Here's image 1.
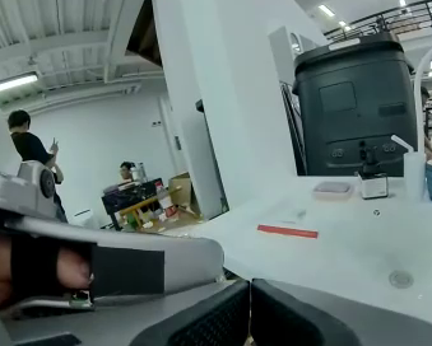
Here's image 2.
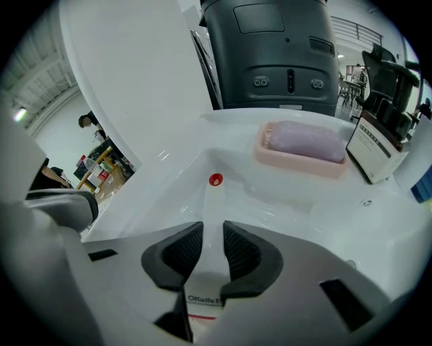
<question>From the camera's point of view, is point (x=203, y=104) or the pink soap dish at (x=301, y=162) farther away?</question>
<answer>point (x=203, y=104)</answer>
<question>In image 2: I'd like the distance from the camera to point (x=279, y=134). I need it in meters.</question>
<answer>0.11</answer>
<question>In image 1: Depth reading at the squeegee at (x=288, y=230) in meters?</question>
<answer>0.43</answer>
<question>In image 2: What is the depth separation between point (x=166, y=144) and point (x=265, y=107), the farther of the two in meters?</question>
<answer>0.17</answer>
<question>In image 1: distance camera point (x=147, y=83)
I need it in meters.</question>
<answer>4.06</answer>
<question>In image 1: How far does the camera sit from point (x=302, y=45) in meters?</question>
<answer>2.04</answer>
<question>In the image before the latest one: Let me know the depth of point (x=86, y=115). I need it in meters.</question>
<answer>3.53</answer>
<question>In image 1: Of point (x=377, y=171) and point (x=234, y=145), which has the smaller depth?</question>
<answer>point (x=377, y=171)</answer>
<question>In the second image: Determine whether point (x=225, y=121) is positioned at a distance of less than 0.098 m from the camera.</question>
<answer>no</answer>
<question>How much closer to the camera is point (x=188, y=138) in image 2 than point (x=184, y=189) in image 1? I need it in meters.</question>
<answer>1.56</answer>
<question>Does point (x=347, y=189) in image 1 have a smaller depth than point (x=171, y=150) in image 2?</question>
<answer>no</answer>
